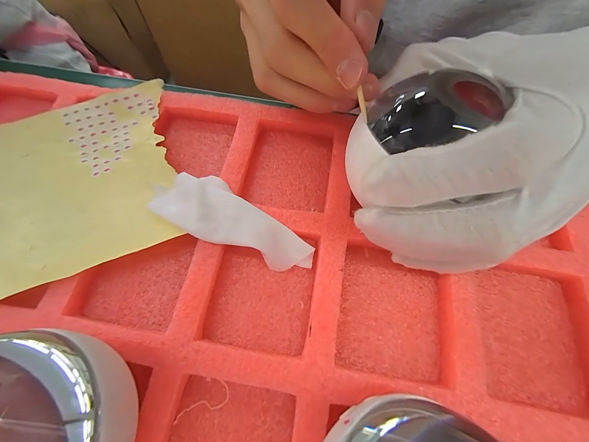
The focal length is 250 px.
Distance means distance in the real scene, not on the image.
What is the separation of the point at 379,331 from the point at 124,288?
14.2 centimetres

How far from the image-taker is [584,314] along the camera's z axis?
0.126 m

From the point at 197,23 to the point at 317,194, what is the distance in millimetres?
1243

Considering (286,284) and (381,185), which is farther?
(286,284)

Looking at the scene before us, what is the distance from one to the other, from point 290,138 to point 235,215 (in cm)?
7.8

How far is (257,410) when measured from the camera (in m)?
0.118

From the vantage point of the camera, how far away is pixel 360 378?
114mm

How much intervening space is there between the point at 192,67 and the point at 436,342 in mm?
1314

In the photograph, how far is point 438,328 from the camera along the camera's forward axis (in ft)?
0.428

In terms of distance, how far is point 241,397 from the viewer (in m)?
0.120

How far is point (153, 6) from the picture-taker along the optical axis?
85.8 centimetres

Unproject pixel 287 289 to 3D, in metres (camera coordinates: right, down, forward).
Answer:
(-0.004, 0.039, 0.139)

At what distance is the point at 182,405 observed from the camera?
0.119 meters

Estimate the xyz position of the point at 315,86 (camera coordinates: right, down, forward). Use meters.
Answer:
(0.011, -0.070, 0.128)

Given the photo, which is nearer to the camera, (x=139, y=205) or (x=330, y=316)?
(x=330, y=316)

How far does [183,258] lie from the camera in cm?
14.6

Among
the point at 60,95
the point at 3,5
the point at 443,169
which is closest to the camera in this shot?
the point at 443,169

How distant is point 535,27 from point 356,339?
0.750ft

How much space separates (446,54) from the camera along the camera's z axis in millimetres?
119

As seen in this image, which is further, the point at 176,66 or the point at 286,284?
the point at 176,66

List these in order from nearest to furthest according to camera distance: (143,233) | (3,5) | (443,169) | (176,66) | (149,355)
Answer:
(443,169)
(149,355)
(143,233)
(3,5)
(176,66)

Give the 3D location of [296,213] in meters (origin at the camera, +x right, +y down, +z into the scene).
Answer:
(0.001, -0.005, 0.147)

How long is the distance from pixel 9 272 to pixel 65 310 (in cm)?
3.8
